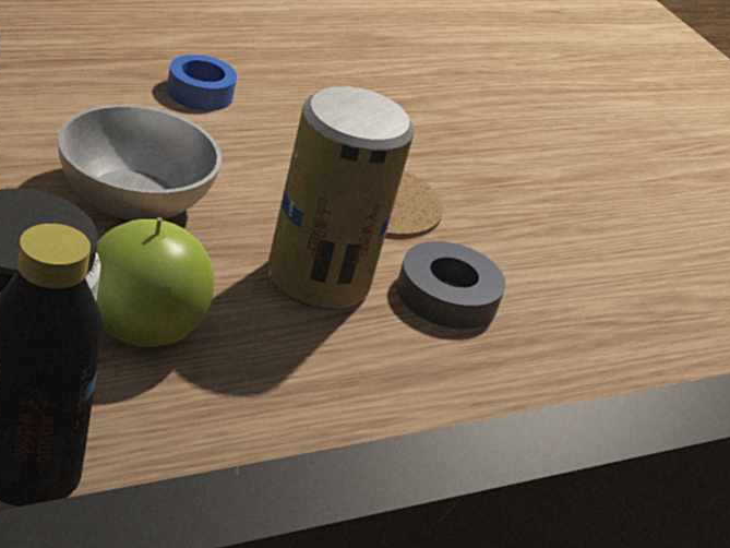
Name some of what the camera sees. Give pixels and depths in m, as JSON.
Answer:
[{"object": "bowl", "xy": [138, 161], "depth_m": 0.907}, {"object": "can", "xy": [338, 197], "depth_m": 0.785}]

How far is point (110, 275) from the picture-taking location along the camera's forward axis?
28.82 inches

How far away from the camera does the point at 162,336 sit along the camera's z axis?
745mm

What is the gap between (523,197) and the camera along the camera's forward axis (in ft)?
3.277

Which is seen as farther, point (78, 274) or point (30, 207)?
point (30, 207)

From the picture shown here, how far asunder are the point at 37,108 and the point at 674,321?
457 millimetres

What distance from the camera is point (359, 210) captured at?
2.596 ft

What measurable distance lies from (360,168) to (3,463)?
0.258 m

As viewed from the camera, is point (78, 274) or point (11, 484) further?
point (11, 484)

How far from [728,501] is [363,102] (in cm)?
48.4

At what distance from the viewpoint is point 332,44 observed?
113.0 centimetres

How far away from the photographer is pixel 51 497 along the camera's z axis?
659mm

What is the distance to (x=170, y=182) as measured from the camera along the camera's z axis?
901mm

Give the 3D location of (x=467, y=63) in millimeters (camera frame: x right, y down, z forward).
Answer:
(86, -177, 1157)

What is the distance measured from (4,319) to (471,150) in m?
0.508

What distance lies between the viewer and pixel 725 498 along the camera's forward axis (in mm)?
352

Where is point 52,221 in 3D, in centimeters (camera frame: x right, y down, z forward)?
(-15.4, -2.6, 68.0)
